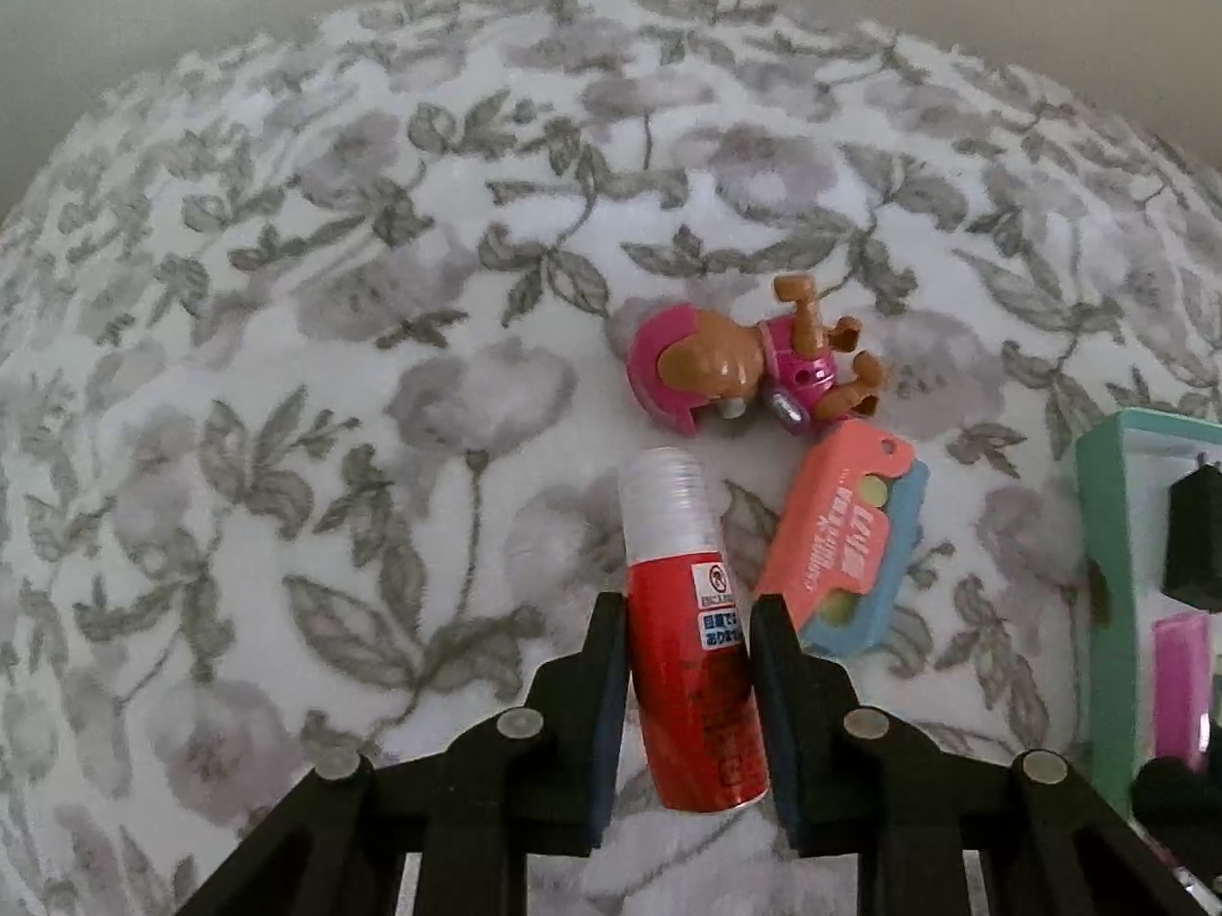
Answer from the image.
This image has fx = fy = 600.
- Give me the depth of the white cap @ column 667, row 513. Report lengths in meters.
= 0.113
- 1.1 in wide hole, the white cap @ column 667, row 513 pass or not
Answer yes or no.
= yes
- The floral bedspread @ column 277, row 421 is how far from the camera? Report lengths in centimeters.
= 19.0
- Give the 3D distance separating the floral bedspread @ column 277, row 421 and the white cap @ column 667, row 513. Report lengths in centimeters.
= 17.3
